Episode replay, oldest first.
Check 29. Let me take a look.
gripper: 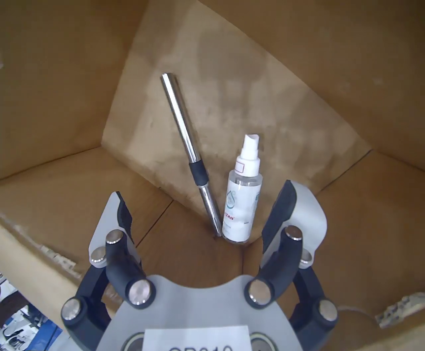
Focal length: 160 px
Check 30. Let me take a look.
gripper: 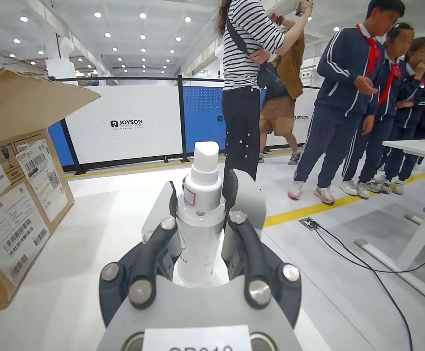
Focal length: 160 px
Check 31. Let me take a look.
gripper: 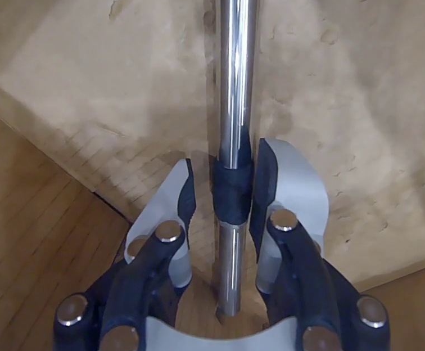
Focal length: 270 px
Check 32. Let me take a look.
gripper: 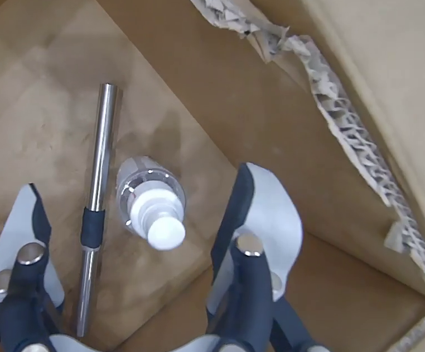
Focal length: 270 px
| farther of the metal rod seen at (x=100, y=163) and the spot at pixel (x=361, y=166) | The metal rod seen at (x=100, y=163) |
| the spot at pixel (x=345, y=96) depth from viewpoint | 10.4 cm |
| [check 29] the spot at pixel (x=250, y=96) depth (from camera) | 17.8 cm |
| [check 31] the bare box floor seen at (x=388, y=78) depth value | 10.5 cm |
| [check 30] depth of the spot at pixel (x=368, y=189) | 169.3 cm |
